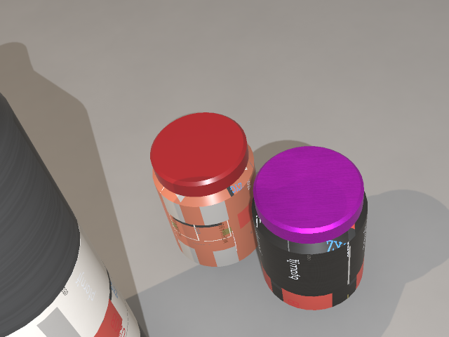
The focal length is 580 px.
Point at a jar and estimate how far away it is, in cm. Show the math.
Pixel: (311, 226)
Edge pixels: (255, 228), (365, 228)
Span in pixels = 365 − 255 = 110 px
Real span ≈ 6.7 cm
Depth = focal length × real span / span in pixels = 580 × 6.7 / 110 = 35.3 cm
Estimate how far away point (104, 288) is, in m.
0.309
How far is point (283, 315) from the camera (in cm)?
40.7
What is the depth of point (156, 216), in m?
0.478
